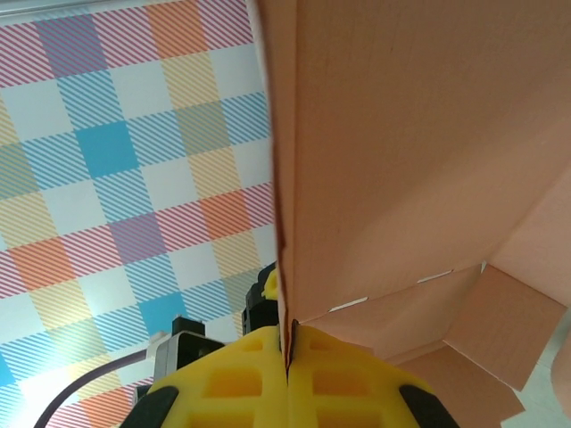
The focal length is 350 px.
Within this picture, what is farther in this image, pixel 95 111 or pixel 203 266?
pixel 203 266

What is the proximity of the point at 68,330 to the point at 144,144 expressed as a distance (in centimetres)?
39.6

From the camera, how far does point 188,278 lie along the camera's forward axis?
2.365 ft

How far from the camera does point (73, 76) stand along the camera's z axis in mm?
592

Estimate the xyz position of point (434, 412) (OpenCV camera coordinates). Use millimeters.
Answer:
(24, 31, 54)

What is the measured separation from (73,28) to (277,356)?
2.289 ft

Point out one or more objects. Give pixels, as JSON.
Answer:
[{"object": "card", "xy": [419, 152]}]

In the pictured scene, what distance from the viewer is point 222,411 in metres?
0.057

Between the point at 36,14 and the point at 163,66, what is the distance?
20.3 cm

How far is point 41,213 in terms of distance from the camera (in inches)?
24.61

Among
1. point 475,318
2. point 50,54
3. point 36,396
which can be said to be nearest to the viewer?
point 475,318

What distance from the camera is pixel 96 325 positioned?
694 millimetres

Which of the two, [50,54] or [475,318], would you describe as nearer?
[475,318]

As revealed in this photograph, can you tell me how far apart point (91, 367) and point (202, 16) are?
717 millimetres

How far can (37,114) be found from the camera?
1.937 feet

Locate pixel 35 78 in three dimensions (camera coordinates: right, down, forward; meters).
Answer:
(-0.410, -0.229, 0.578)

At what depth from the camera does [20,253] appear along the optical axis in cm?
63.1

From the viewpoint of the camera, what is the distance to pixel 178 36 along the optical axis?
618mm
